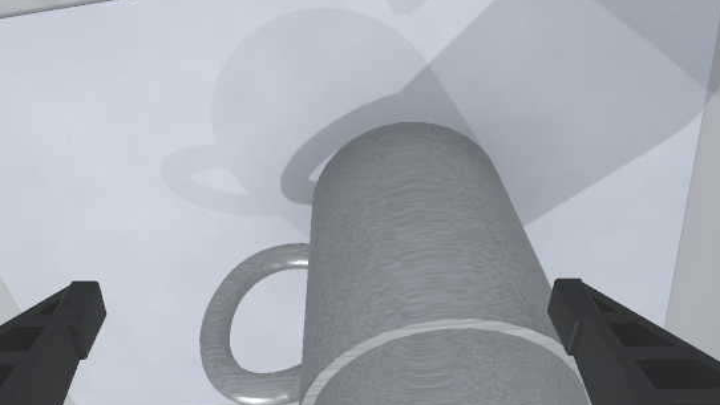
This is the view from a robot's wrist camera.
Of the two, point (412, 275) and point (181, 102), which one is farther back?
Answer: point (181, 102)
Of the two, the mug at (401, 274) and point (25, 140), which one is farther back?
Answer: point (25, 140)
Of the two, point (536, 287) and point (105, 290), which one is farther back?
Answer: point (105, 290)
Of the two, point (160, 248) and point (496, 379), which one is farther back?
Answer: point (160, 248)
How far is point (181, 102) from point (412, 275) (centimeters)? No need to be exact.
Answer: approx. 12 cm
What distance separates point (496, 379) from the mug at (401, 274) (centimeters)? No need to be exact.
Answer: approx. 8 cm
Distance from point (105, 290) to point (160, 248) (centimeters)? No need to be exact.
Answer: approx. 4 cm
